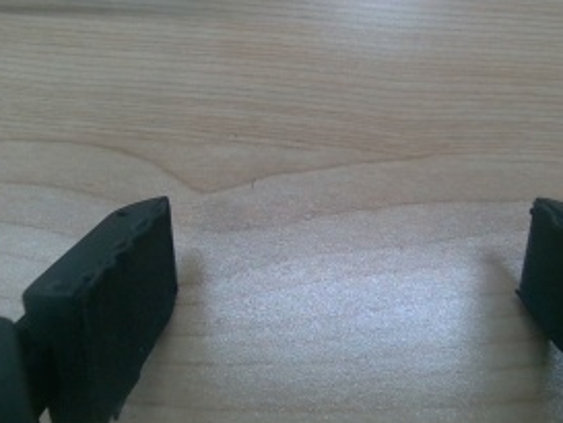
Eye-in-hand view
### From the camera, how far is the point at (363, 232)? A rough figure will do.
119 millimeters

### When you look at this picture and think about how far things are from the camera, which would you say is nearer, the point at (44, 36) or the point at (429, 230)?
the point at (429, 230)

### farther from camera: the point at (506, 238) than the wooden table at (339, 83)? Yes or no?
no

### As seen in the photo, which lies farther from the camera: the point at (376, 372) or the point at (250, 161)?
the point at (250, 161)

